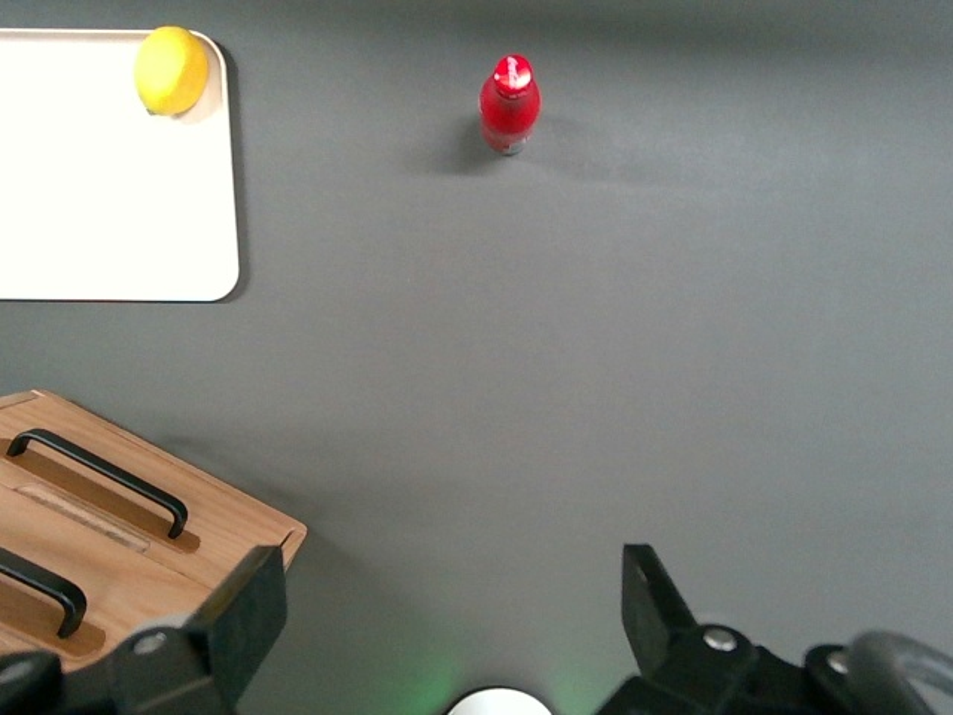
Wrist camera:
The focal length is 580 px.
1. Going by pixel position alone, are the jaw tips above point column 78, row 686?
Yes.
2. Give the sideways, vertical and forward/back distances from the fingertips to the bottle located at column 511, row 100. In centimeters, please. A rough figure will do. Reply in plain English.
Estimate: 3 centimetres to the right, 21 centimetres up and 32 centimetres forward.
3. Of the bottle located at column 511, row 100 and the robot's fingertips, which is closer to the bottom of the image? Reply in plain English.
The robot's fingertips are closer to the bottom edge than the bottle located at column 511, row 100.
